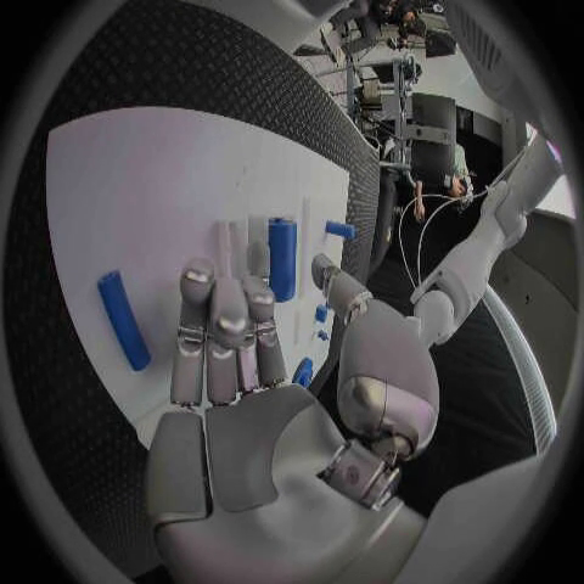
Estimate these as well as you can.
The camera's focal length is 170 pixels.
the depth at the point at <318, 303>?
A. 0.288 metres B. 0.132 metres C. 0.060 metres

A

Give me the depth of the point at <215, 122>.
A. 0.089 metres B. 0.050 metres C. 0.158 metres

A

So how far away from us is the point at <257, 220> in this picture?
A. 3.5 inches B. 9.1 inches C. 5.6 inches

C

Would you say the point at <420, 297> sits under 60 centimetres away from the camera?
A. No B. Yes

B

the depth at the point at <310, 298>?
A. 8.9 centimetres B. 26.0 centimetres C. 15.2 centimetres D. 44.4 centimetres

B

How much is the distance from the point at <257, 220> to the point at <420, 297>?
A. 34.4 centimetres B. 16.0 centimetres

A

